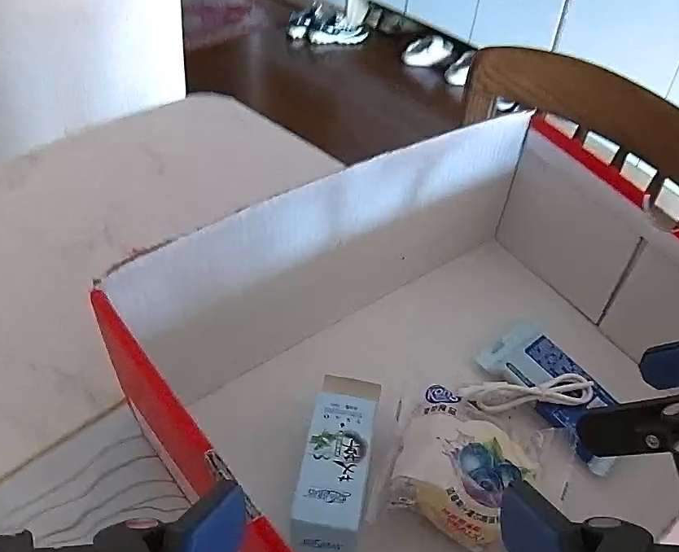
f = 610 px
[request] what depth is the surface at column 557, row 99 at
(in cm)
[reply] That's 65.8 cm.
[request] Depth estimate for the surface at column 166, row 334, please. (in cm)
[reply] Estimated at 27.6 cm.
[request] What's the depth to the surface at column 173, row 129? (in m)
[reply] It's about 0.518 m away.
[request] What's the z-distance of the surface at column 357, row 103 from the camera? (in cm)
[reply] 214.2 cm or so.
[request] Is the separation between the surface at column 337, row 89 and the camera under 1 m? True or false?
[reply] False
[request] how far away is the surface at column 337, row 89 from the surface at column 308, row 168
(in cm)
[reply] About 183.2 cm.
